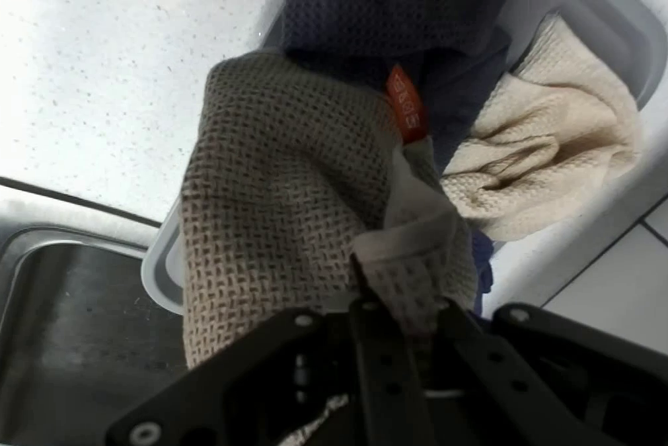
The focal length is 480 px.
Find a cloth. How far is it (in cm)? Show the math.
Location: (552, 144)
Endpoints: (489, 98), (600, 188)
Apparent span = √((600 - 489)² + (188 - 98)²) = 143 px
True span ≈ 11.3 cm
Depth = focal length · true span / apparent span = 480 · 11.3 / 143 = 37.9 cm
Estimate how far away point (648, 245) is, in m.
0.492
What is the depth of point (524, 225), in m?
0.419
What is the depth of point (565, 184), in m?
0.377
